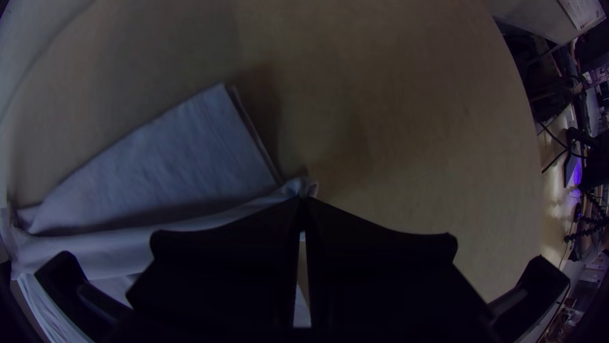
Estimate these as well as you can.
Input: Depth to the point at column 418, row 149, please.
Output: 12.7 centimetres
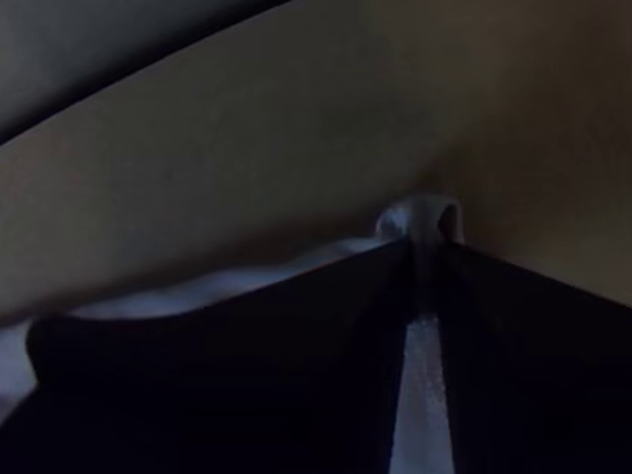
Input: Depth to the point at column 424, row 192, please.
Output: 11.8 centimetres
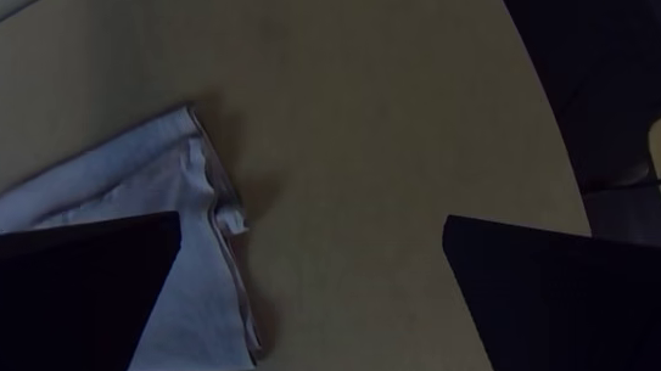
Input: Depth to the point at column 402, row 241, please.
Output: 32.1 centimetres
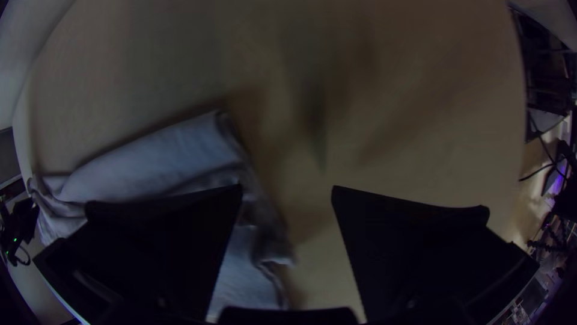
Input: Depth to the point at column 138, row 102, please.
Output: 12.3 centimetres
